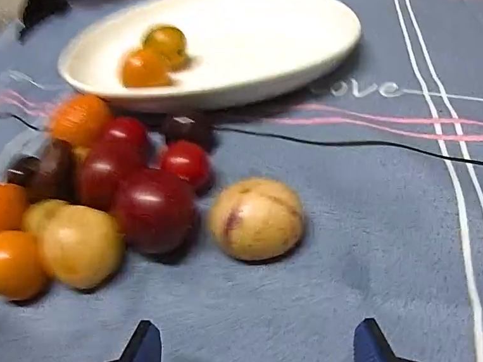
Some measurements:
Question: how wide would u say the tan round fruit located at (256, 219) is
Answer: 1.6 inches

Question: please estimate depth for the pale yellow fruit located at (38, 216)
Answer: 6.9 inches

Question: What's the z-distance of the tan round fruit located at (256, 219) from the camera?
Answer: 6.1 inches

